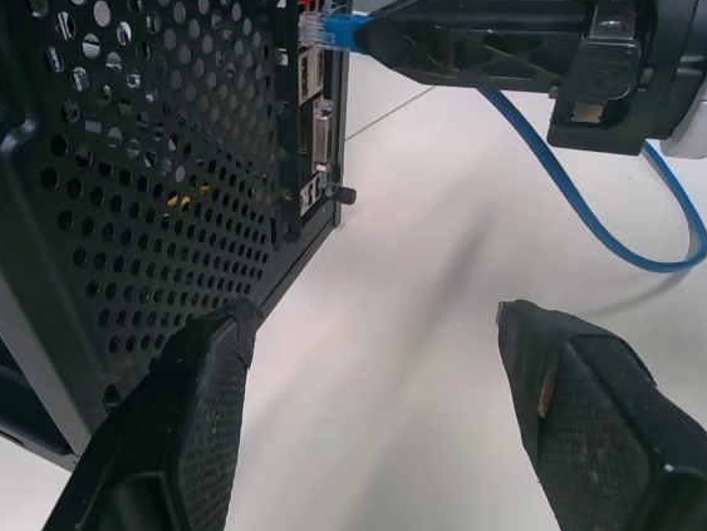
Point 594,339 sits 2.9 in from the camera.
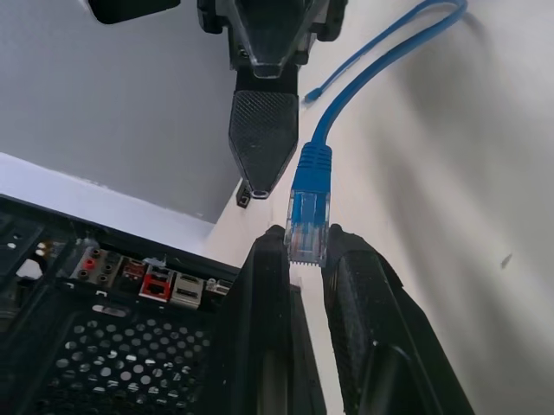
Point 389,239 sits 8.2 in from the camera.
